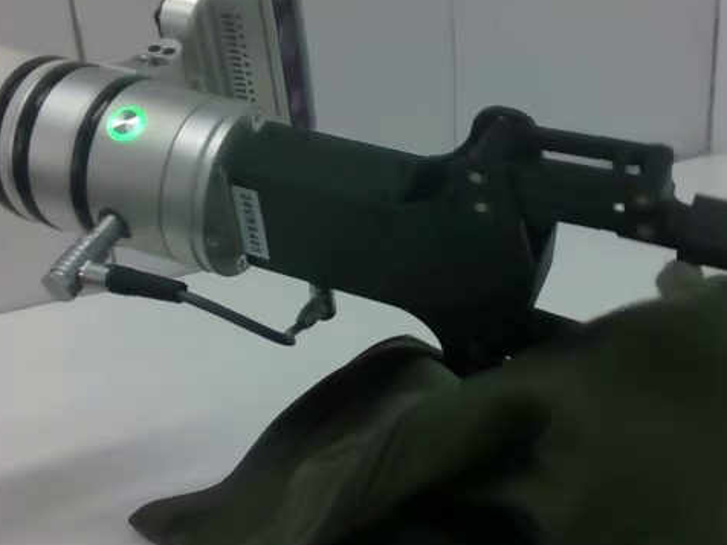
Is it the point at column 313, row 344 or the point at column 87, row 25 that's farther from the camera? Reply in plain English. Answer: The point at column 87, row 25 is further away.
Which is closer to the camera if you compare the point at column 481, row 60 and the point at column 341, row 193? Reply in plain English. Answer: The point at column 341, row 193 is closer to the camera.
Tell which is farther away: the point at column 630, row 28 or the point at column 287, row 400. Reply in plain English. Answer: The farther one is the point at column 630, row 28.
